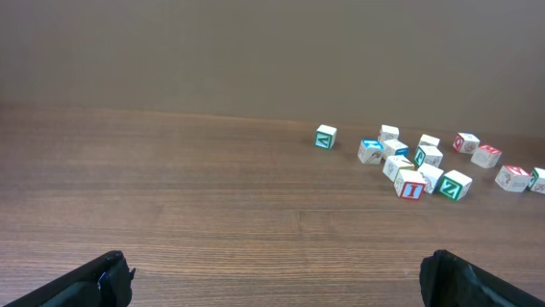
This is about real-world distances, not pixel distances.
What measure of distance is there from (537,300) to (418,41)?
0.597m

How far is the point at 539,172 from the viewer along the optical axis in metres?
0.477

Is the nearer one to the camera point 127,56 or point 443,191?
point 443,191

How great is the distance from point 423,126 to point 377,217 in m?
0.355

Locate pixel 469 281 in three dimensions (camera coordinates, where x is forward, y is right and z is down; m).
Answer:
(0.074, 0.048, 0.031)

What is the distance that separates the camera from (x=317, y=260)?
1.058 ft

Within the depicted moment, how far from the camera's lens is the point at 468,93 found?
2.041ft

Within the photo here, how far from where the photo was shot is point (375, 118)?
2.112 feet

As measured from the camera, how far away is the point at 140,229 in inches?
13.33

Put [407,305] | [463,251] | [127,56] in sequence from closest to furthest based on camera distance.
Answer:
[407,305] → [463,251] → [127,56]

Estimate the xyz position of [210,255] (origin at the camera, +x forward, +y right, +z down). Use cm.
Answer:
(31.5, -6.3, 10.3)

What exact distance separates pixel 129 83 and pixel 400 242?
0.528m

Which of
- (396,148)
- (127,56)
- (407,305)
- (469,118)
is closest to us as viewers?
(407,305)

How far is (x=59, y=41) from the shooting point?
0.543 meters

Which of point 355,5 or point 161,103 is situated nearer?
point 355,5

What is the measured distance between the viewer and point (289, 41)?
22.04 inches

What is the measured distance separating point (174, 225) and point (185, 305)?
0.102 meters

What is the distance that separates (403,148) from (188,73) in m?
0.402

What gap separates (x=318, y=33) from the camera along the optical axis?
21.80 inches

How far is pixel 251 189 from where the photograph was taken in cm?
42.1

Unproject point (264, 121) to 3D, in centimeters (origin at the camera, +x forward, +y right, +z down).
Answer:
(62.1, -1.5, -6.3)

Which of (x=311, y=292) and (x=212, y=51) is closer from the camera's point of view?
(x=311, y=292)

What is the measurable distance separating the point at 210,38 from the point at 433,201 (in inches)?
17.68
